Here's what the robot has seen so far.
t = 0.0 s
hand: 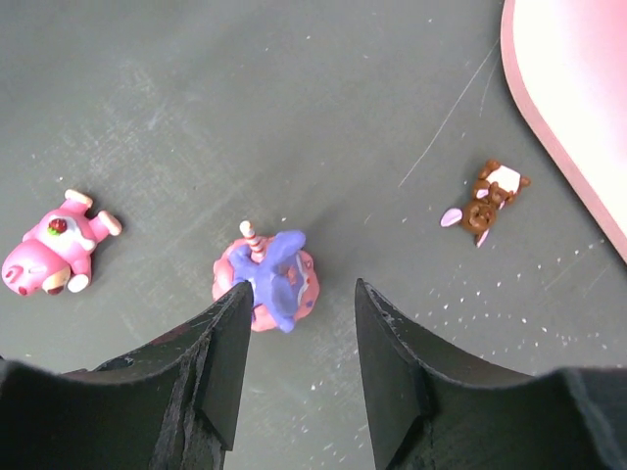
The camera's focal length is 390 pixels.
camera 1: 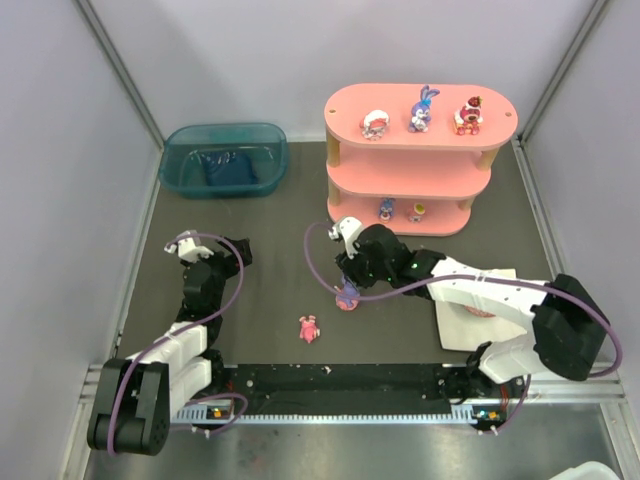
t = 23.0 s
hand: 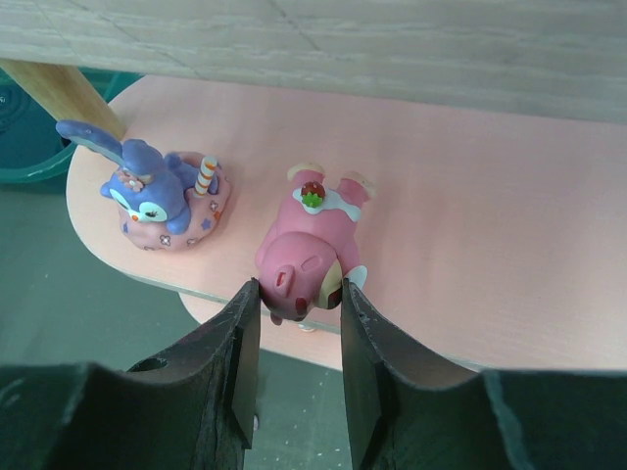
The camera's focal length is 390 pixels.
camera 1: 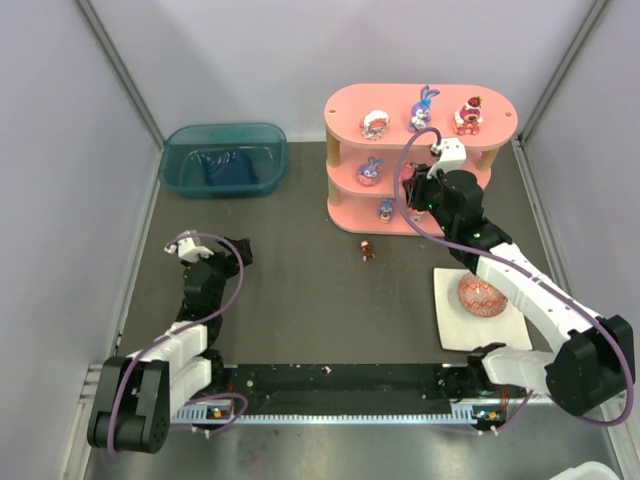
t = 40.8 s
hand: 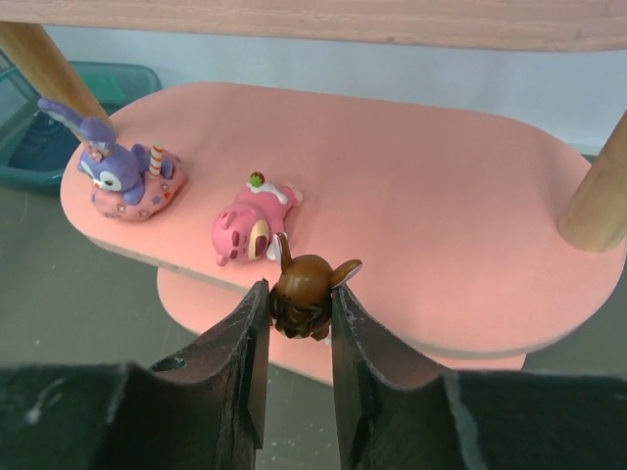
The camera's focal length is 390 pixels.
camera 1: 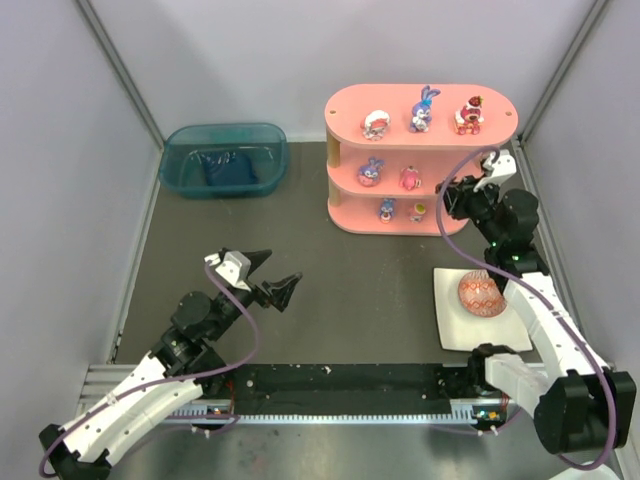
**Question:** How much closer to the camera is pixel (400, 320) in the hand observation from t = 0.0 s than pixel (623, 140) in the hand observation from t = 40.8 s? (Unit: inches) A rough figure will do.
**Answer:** 2in

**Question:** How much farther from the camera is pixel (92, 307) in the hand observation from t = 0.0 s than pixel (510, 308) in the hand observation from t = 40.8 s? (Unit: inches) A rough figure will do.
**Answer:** 2in

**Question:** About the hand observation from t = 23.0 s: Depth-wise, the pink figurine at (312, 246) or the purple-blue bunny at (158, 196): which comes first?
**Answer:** The pink figurine

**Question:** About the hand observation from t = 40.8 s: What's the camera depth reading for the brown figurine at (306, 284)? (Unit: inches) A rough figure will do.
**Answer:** Approx. 5in

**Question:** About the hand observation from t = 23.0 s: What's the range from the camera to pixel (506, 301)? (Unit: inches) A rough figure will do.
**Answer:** Approx. 7in

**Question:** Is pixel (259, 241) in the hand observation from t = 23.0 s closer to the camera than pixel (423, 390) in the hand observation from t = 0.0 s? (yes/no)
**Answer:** No

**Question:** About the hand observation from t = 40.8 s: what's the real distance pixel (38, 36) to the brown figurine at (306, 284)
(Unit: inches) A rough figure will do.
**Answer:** Approx. 10in

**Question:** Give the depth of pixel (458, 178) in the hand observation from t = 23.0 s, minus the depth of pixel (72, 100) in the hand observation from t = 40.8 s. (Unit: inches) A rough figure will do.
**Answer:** -3in

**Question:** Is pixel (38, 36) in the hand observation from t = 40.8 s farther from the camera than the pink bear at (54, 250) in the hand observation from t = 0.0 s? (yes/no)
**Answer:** Yes

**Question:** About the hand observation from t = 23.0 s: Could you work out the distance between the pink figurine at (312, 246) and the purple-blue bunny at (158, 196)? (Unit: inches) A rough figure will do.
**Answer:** Approx. 3in

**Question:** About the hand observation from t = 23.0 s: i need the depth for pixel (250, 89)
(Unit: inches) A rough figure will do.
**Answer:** Approx. 10in

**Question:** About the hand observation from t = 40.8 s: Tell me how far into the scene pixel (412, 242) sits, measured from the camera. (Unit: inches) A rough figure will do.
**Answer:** Approx. 9in

